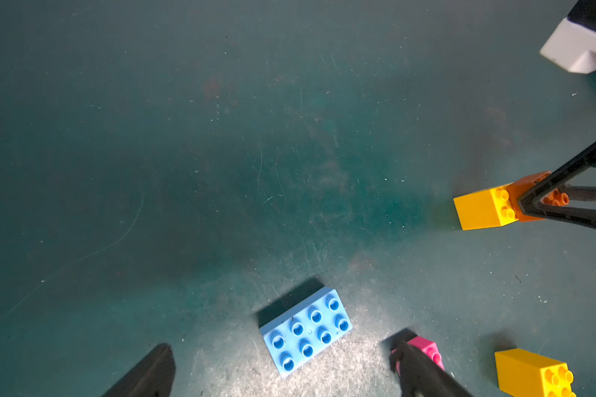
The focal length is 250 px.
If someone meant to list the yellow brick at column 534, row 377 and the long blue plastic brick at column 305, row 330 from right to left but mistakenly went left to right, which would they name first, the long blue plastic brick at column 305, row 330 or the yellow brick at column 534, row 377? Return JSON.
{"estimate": "the long blue plastic brick"}

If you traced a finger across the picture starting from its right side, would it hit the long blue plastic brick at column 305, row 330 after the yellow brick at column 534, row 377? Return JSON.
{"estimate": "yes"}

